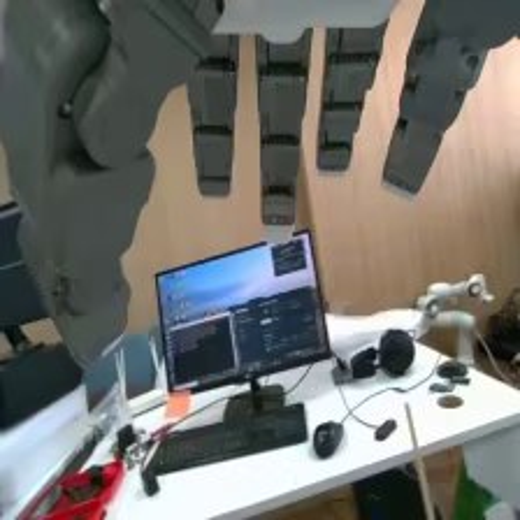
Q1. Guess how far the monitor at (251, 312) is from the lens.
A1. 103.6 cm

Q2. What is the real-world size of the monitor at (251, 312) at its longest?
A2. 51.9 cm

